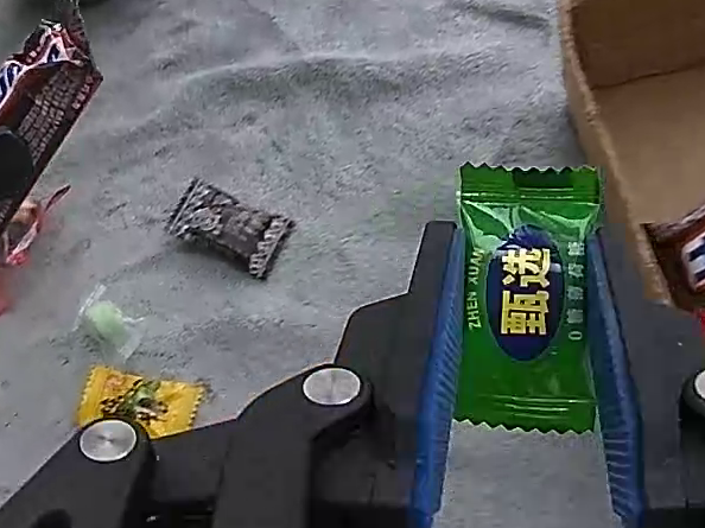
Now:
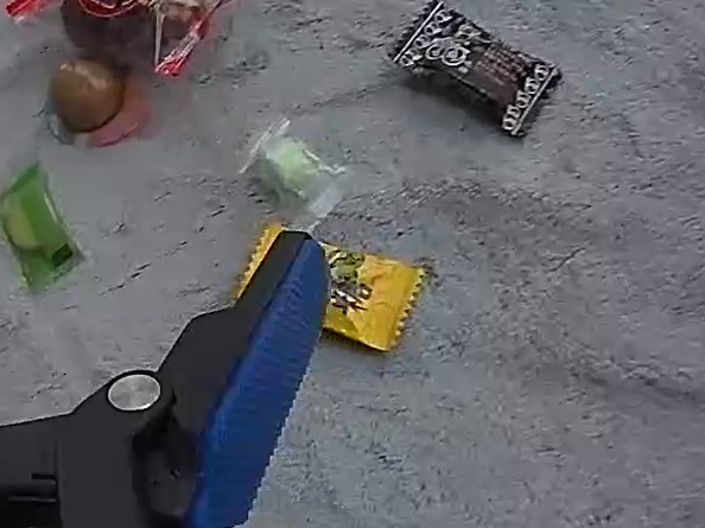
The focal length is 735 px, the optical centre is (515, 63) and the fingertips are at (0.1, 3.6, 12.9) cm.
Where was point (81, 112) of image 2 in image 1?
out of view
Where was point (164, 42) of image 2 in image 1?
[12, 240]
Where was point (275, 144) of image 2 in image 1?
[94, 306]
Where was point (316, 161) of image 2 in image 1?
[123, 316]
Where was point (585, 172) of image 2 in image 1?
[313, 299]
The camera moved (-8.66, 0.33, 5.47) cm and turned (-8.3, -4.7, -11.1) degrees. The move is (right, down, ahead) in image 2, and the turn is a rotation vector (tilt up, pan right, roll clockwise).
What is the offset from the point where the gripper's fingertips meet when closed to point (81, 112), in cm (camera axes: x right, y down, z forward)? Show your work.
Match in image 1: out of view, so can't triangulate
Depth by eye ~ 22.2 cm
Right of the camera ~ -15.1 cm
Down from the camera ~ 1.7 cm
Offset = (right, down, depth) - fingertips = (-15.1, 1.7, 22.2) - (0.1, 3.6, 12.9) = (-15.2, -1.9, 9.3) cm
Would closing now pinch that exact spot? no
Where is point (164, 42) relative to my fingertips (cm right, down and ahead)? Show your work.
Match in image 1: (12, 240)
Lens distortion: too large to triangulate
Depth by eye ~ 22.1 cm
Right of the camera ~ -11.5 cm
Down from the camera ~ -0.7 cm
Offset = (right, down, depth) - fingertips = (-11.5, -0.7, 22.1) - (0.1, 3.6, 12.9) = (-11.6, -4.3, 9.2) cm
Would closing now pinch that exact spot? no
